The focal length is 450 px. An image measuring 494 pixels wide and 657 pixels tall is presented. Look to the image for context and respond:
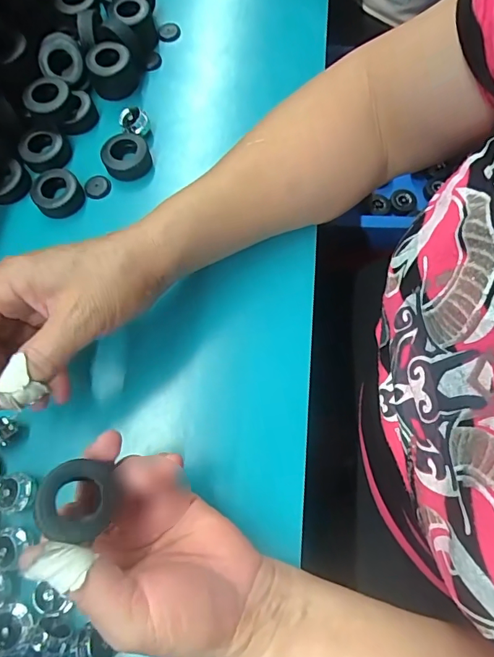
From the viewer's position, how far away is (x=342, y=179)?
0.304m

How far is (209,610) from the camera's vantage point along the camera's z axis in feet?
0.703

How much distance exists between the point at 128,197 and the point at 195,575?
28.9cm

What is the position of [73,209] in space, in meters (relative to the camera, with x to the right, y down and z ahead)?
(-0.143, -0.098, 0.371)

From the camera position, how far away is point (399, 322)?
28.0 cm

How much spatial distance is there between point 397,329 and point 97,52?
13.83 inches

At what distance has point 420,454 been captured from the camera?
0.255 m

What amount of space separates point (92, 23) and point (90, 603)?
446mm

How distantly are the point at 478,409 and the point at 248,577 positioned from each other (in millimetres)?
145

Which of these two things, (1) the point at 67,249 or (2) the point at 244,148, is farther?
(2) the point at 244,148

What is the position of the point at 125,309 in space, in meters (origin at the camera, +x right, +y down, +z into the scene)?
(-0.069, -0.011, 0.255)

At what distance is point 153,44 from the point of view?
1.401 ft

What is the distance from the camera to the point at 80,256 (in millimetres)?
253

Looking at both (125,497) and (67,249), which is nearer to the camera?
(125,497)

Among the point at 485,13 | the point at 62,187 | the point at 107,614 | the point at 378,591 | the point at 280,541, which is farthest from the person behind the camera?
the point at 378,591

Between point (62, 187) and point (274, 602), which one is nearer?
point (274, 602)

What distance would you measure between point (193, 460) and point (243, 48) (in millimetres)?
382

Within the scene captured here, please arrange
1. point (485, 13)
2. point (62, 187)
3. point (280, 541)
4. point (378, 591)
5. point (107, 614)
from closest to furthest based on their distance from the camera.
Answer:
1. point (107, 614)
2. point (485, 13)
3. point (280, 541)
4. point (62, 187)
5. point (378, 591)

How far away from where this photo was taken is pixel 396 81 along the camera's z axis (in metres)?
0.281

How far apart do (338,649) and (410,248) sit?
21.6 centimetres

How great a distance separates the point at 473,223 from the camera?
0.682 feet

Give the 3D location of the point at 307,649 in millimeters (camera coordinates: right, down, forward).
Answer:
(30, 158, 221)

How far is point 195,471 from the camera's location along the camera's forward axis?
30.6 centimetres
